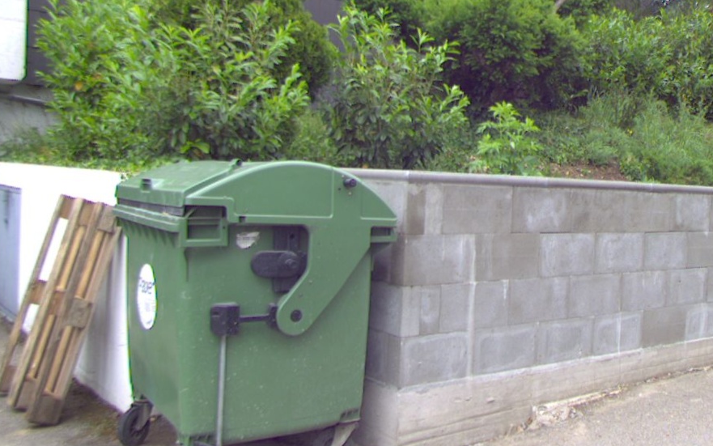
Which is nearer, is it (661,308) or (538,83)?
(661,308)

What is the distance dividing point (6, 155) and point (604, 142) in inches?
226

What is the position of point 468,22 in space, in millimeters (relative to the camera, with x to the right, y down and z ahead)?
(982, -1671, 6843)

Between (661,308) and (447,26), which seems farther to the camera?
(447,26)

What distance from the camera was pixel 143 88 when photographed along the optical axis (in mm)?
4974

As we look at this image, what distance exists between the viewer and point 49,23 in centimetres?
783

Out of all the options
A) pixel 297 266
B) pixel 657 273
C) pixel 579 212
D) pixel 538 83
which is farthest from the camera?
pixel 538 83

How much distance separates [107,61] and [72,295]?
51.9 inches

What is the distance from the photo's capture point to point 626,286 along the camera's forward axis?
16.4ft

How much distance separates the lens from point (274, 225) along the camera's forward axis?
3.65m

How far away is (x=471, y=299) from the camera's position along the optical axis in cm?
431

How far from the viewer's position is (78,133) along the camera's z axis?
766 cm

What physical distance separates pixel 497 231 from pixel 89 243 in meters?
2.25

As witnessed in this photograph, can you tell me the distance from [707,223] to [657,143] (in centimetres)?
308

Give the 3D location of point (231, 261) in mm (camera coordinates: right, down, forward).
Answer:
(-519, 156, 3553)

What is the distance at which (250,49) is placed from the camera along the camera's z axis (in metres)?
5.38

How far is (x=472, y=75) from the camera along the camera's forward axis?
25.2 ft

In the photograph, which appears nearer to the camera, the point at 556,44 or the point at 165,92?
the point at 165,92

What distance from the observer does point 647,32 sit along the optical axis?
11147 millimetres

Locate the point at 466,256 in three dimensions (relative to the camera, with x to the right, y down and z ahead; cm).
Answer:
(59, 17, 423)

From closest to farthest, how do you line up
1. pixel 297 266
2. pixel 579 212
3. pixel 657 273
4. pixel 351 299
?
pixel 297 266 → pixel 351 299 → pixel 579 212 → pixel 657 273

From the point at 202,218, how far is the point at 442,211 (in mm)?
1263

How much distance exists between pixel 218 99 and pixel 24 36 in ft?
14.0
